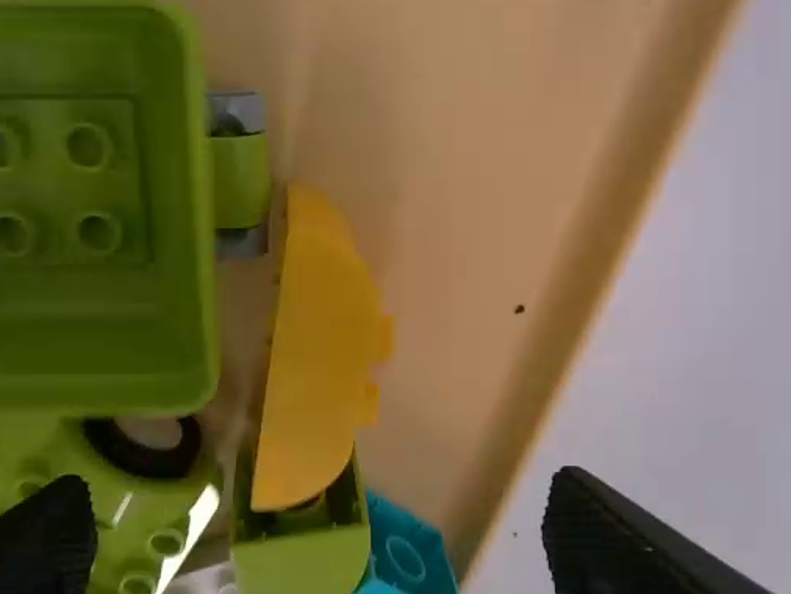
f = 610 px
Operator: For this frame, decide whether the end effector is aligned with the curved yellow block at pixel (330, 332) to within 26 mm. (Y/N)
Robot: Y
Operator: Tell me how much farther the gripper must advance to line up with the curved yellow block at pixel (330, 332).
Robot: I'd say 1.3 in.
